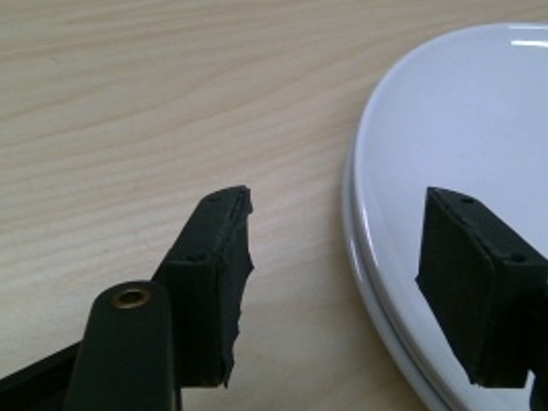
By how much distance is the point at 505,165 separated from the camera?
18.9 centimetres

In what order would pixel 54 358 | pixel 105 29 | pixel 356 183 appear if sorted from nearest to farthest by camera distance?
pixel 54 358 < pixel 356 183 < pixel 105 29

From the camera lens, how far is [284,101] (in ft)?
0.674

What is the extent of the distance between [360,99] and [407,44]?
5.4 centimetres

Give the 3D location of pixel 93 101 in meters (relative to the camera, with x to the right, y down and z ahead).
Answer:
(-0.078, -0.045, 0.197)

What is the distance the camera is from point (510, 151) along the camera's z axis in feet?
0.633

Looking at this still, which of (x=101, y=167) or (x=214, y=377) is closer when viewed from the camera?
(x=214, y=377)

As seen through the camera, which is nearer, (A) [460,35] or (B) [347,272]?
(B) [347,272]

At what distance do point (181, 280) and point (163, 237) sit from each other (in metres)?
0.094

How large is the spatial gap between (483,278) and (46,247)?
0.144m

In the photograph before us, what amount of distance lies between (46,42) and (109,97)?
4.9 centimetres

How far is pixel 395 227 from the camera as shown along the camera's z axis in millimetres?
157

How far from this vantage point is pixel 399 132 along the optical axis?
17.9cm

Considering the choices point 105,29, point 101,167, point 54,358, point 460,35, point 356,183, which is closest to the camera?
point 54,358

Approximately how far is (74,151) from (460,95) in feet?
0.551

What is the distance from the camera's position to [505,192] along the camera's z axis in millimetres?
182

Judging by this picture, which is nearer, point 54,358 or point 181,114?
point 54,358

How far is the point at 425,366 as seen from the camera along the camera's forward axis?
0.398 feet

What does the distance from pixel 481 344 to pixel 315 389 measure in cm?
7.9

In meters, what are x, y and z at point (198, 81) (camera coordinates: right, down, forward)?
(-0.035, -0.058, 0.209)

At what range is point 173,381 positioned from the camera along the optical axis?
5.5cm

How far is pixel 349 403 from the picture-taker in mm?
138

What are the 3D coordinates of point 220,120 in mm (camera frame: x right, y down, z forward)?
(-23, -37, 197)
